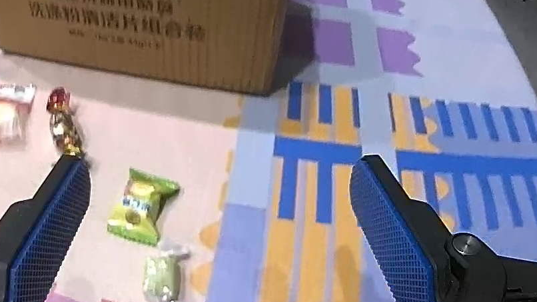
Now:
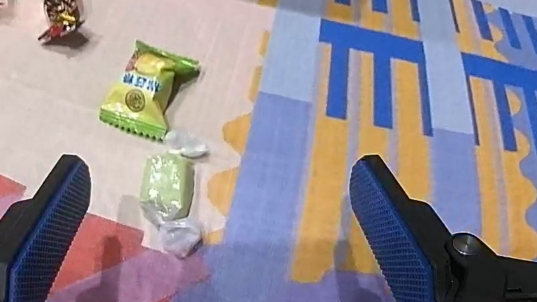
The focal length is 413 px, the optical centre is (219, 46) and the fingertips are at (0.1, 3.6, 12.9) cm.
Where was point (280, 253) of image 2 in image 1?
out of view
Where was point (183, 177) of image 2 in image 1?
[172, 272]
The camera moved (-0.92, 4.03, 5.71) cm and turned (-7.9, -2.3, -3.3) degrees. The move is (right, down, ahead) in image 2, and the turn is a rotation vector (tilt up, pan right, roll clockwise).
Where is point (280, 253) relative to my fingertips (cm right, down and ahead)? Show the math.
In image 1: out of view, so can't triangulate
Depth ≈ 13.8 cm
Right of the camera ≈ 2.2 cm
Down from the camera ≈ 7.7 cm
From the fingertips = (right, down, depth) - fingertips = (2.2, 7.7, 13.8) - (0.1, 3.6, 12.9) = (2.1, 4.1, 0.9) cm
Between the fingers? no
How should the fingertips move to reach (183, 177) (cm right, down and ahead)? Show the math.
In image 1: (172, 272)
Lens distortion: too large to triangulate
Depth ≈ 15.1 cm
Right of the camera ≈ -1.4 cm
Down from the camera ≈ 5.0 cm
From the fingertips = (right, down, depth) - fingertips = (-1.4, 5.0, 15.1) - (0.1, 3.6, 12.9) = (-1.5, 1.4, 2.2) cm
Between the fingers? no
